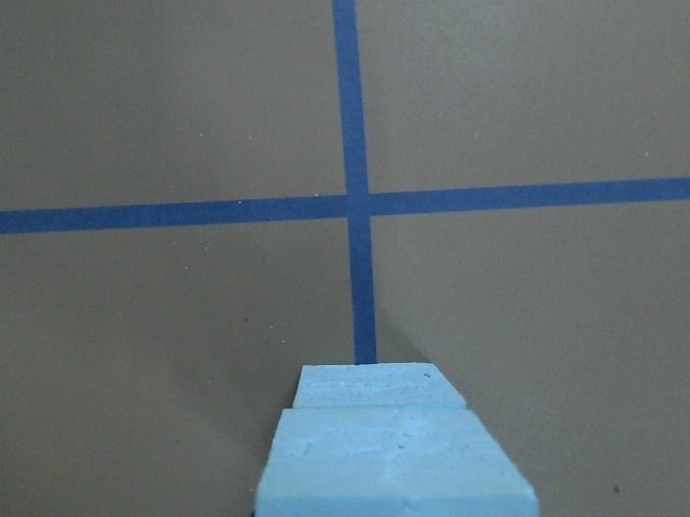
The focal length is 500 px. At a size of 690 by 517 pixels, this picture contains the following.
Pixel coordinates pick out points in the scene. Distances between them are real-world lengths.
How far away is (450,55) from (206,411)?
0.188 metres

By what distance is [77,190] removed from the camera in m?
0.214

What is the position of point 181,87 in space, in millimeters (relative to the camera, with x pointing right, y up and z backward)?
(-70, 74, -214)

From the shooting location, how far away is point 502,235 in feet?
0.719

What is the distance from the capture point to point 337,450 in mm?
121

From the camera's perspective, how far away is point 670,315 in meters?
0.221

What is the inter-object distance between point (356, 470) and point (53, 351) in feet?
0.544

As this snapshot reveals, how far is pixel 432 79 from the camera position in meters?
0.216

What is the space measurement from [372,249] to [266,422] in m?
0.089

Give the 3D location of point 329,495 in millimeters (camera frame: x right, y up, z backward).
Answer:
(-3, -48, -103)

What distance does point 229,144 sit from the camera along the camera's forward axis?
215mm

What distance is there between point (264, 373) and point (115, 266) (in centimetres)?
7.9

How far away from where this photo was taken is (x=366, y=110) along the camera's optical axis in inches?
8.51

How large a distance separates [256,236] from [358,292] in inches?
2.00

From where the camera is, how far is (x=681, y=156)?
0.721 ft

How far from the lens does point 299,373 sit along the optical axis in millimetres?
219

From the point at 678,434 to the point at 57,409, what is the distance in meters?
0.275

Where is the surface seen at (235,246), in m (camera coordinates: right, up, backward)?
(-0.047, 0.006, -0.217)
